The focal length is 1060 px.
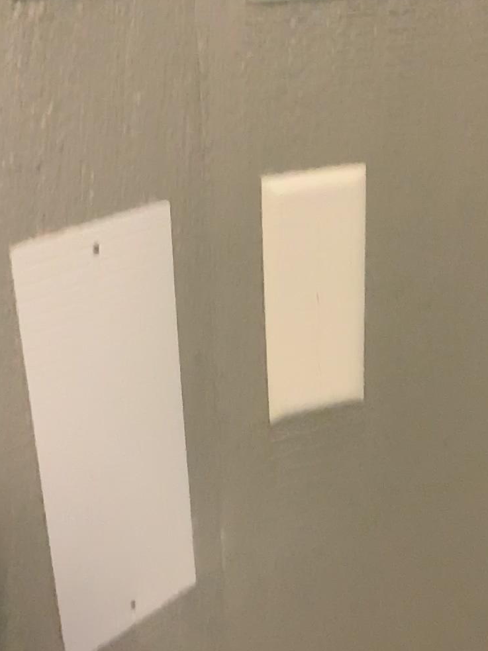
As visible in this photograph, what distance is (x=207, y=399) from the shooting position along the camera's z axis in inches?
32.7

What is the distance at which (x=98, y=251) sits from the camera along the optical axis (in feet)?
2.33

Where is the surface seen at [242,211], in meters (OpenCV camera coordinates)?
(0.00, -0.09, 0.79)

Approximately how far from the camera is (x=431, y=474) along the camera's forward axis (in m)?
0.96

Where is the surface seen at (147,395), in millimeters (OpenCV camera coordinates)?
(-70, 51, 785)

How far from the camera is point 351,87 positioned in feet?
2.59

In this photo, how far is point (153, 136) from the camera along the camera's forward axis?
0.72m

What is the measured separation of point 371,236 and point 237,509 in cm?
26

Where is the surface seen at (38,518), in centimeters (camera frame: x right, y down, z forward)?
(-14, 13, 74)

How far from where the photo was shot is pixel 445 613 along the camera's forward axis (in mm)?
1051

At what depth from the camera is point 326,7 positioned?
0.76 m

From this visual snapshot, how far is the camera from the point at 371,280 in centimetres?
86

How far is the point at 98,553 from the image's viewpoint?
801mm
